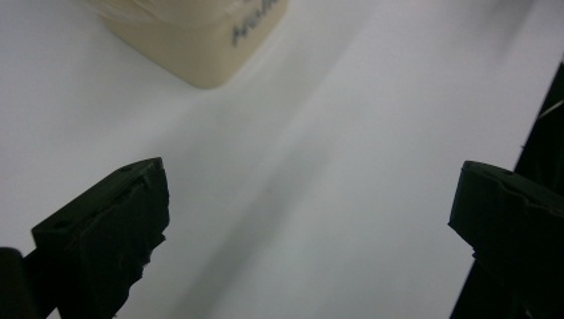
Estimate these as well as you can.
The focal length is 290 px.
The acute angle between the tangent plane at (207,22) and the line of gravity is 5°.
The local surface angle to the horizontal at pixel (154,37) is 89°.
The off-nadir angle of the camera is 17°.
